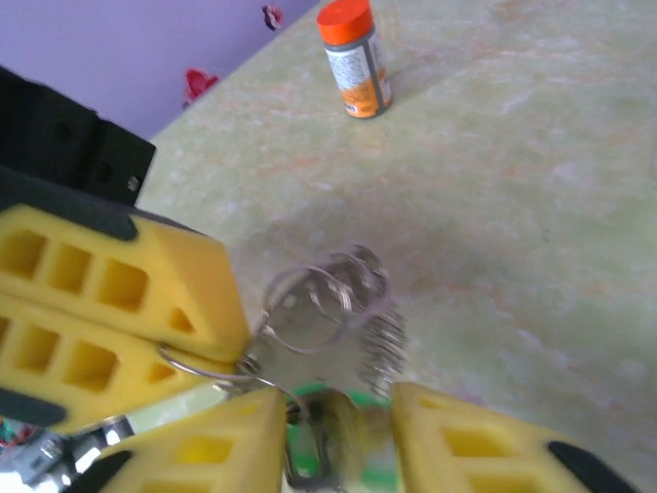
end effector tip to the green-headed key located at (308,437) distance: 0.5 inches
